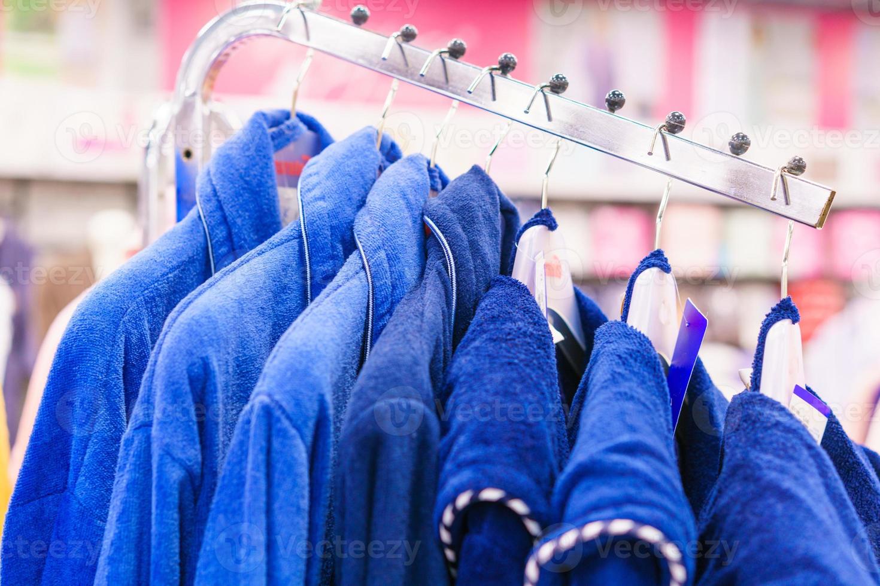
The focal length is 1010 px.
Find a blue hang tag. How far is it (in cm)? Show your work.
Pixel: (685, 356)
Endpoints: (673, 430), (692, 301)
Apparent size = sqrt((692 - 673)^2 + (430 - 301)^2) = 130 px
Real size: about 10.5 cm
Distance = focal length * real size / apparent size = 1010 * 10.5 / 130 = 81.6 cm
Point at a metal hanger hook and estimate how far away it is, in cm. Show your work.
Pixel: (786, 261)
Endpoints: (782, 298), (790, 220)
Apparent size = sqrt((790 - 782)^2 + (298 - 220)^2) = 78 px
Real size: about 6.4 cm
Distance = focal length * real size / apparent size = 1010 * 6.4 / 78 = 82.9 cm
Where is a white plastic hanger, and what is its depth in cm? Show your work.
Pixel: (783, 347)
Endpoints: (780, 402), (790, 220)
Apparent size = sqrt((790 - 780)^2 + (402 - 220)^2) = 182 px
Real size: about 14.2 cm
Distance = focal length * real size / apparent size = 1010 * 14.2 / 182 = 78.8 cm
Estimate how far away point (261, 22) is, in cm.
95.3
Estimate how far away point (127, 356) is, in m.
0.810
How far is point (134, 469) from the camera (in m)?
0.725
